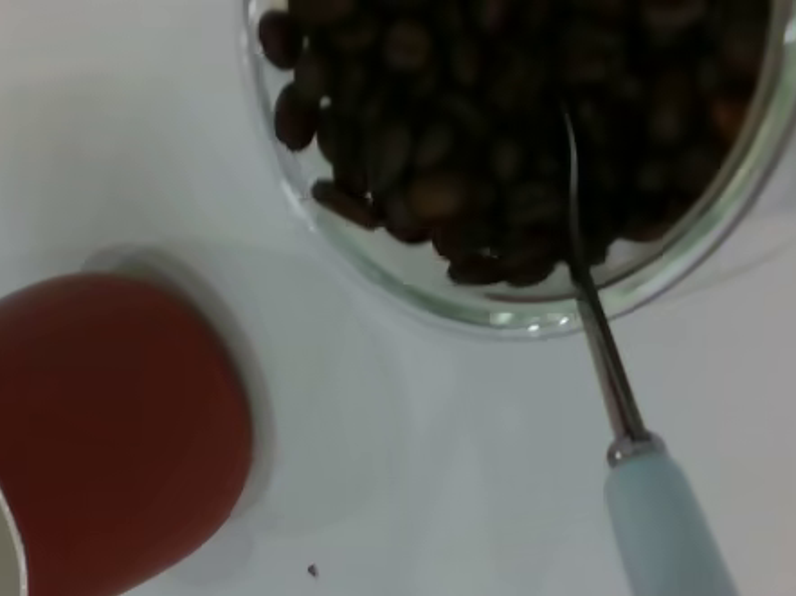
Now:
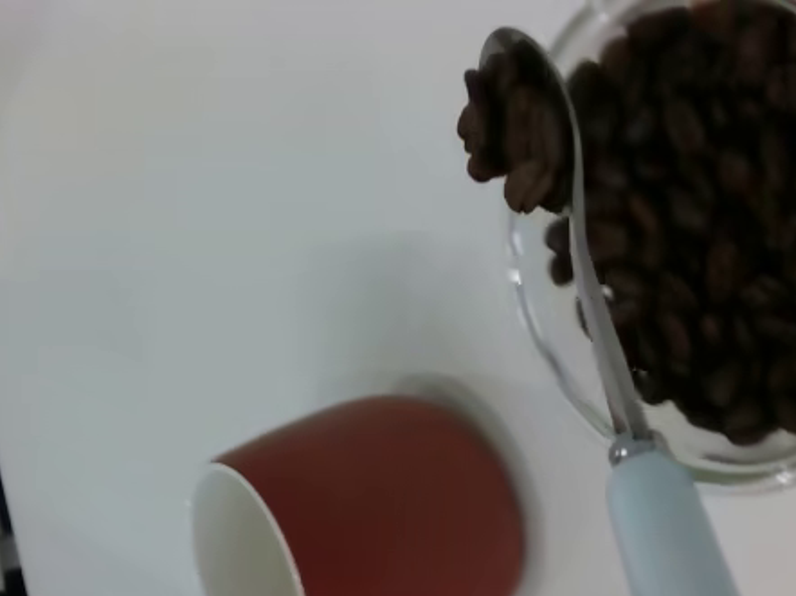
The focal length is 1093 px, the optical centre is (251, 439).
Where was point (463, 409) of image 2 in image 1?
[170, 283]
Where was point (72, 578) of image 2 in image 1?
out of view
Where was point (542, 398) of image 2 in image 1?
[261, 261]
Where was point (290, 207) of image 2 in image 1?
out of view
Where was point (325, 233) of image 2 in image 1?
out of view
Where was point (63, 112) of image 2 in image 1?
out of view
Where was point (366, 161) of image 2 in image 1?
out of view
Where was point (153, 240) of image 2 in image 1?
out of view
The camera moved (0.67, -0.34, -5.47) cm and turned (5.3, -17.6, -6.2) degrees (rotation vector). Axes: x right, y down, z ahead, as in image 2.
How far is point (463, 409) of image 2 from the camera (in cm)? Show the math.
In image 1: (170, 283)
Lens distortion: small
With the camera's turn undone = (170, 283) rotated by (-5.3, 17.6, 6.2) degrees = (522, 393)
Parallax in x = 522 − 463 = 59 px
Pixels from centre = 522 − 251 = 271 px
Depth = (focal length × move right − pixels from centre × move ahead) / parallax = (1093 × 0.67 − 271 × (-5.47)) / 59 = (732.31 − (-1482.37)) / 59 = 2214.68 / 59 = 37.5 cm
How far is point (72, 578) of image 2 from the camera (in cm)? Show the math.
In image 1: out of view, so can't triangulate
Estimated depth ≈ 84.7 cm
